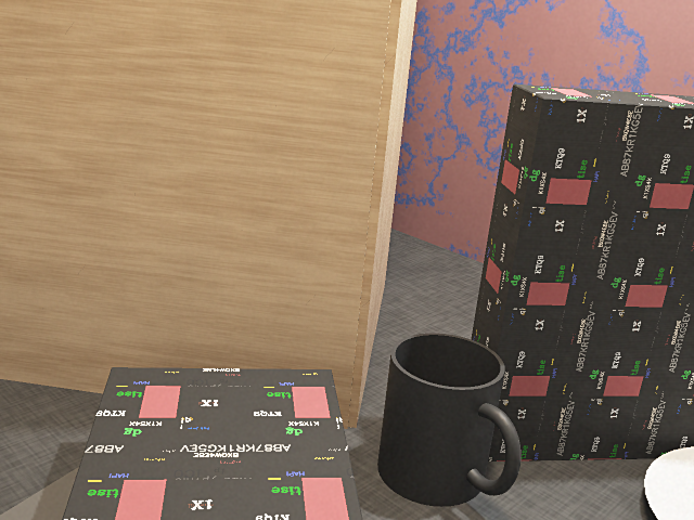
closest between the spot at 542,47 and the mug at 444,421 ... the mug at 444,421
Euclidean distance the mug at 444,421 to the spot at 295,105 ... 23.8 cm
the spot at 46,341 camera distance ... 60.7 cm
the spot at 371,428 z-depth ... 60.5 cm
